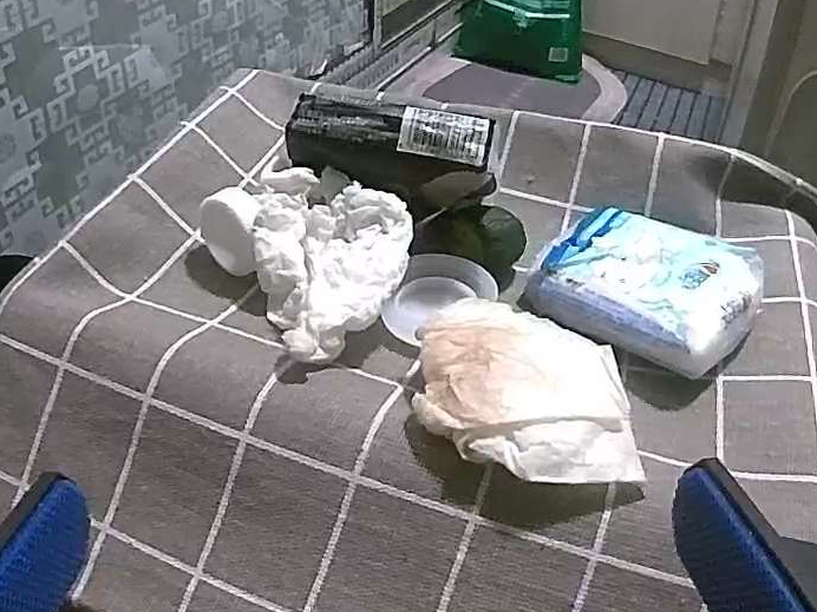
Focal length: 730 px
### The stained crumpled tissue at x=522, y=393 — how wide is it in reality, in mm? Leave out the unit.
64

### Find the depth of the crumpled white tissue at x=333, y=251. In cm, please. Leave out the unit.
22

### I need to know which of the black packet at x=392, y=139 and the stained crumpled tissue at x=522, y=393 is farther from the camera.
black packet

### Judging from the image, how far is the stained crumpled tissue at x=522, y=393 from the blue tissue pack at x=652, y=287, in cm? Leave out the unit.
8

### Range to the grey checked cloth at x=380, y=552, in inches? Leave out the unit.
7

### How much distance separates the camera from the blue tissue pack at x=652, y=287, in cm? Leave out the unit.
23

